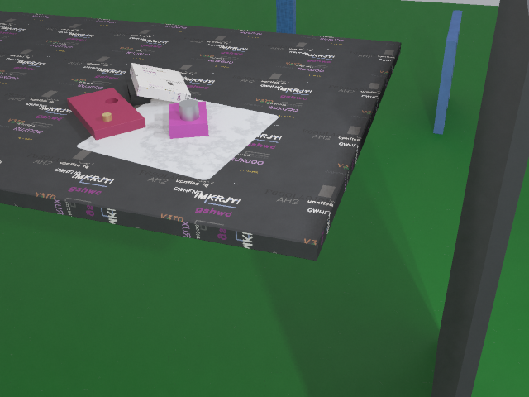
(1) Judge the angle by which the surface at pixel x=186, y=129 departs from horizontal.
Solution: 90 degrees
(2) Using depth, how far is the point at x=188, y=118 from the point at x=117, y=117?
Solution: 14 centimetres
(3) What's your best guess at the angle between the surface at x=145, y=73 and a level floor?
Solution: 18 degrees
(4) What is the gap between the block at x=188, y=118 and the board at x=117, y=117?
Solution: 4 centimetres
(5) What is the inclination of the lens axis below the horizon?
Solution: 33 degrees
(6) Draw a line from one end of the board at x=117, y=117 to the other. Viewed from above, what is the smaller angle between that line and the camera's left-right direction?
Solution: 59 degrees
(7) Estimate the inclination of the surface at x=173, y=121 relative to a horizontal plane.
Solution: 1 degree
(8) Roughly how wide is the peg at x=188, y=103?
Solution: 3 centimetres
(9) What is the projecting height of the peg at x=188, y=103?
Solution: 3 centimetres
